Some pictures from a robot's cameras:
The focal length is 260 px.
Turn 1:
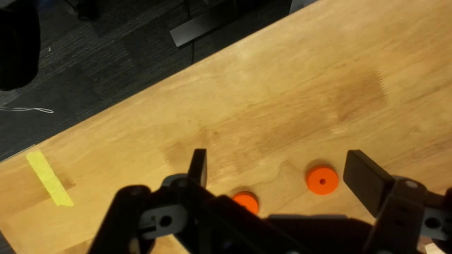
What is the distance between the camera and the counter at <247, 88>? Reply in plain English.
The photo places the counter at <247, 88> at a depth of 0.306 metres.
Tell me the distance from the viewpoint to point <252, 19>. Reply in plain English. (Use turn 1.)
As far as I can tell, point <252, 19> is 0.990 metres from the camera.
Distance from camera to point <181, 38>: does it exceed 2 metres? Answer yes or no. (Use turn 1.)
No
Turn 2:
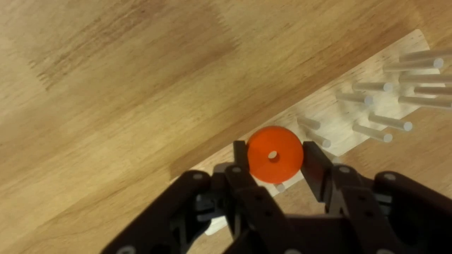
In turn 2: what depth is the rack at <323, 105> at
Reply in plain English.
The distance between the lens and the rack at <323, 105> is 0.192 metres.
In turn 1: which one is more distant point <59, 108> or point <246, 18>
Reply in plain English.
Depth comparison of point <59, 108> and point <246, 18>: the farther is point <59, 108>.
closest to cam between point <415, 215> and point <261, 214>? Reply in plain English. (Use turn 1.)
Between point <415, 215> and point <261, 214>, the one more in the foreground is point <415, 215>.
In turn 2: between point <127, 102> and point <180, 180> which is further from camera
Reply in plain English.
Of point <127, 102> and point <180, 180>, the camera is farther from point <127, 102>.
